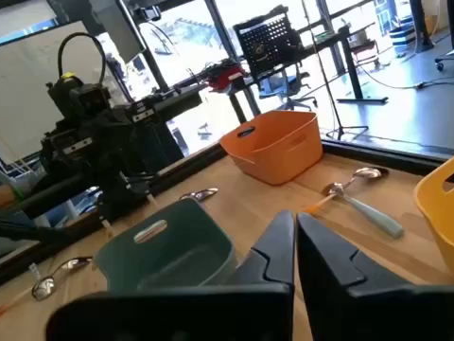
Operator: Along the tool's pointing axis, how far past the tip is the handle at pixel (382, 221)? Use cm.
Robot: 21.1 cm.
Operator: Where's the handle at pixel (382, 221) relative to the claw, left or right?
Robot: Right.
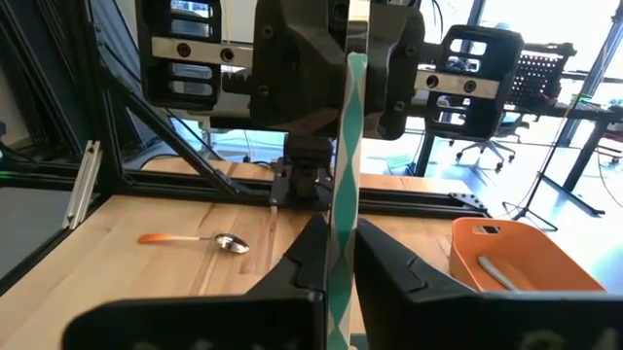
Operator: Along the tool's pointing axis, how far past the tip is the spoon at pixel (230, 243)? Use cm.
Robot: 32.6 cm.
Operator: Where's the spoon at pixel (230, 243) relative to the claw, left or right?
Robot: Left.
